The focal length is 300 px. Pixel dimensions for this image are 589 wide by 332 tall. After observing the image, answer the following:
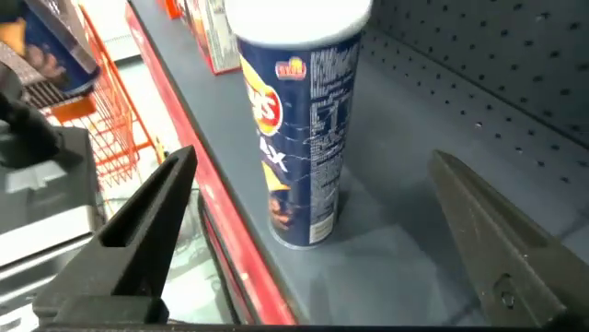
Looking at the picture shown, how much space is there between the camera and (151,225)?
8.2cm

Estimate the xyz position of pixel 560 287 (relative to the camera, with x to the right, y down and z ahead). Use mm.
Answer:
(58, 27, 64)

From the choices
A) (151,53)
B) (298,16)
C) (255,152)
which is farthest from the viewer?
(151,53)

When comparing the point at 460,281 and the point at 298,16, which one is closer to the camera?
the point at 298,16

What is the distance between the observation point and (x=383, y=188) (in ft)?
1.134

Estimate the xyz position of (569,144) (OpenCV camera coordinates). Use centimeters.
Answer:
(29.1, -2.0, 31.4)

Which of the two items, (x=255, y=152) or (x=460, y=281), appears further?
(x=255, y=152)

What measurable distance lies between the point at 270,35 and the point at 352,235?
0.731 ft

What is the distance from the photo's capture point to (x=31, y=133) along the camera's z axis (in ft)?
1.483

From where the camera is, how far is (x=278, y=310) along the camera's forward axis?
0.867ft

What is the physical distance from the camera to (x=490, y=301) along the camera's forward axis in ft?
0.271

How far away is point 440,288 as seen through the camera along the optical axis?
0.272 meters

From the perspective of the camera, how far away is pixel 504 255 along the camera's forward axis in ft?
0.252

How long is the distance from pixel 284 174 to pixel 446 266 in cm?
18.9

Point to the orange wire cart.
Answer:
(120, 120)

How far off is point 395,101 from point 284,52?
346 mm

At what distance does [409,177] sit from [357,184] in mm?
63

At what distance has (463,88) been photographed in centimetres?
38.5
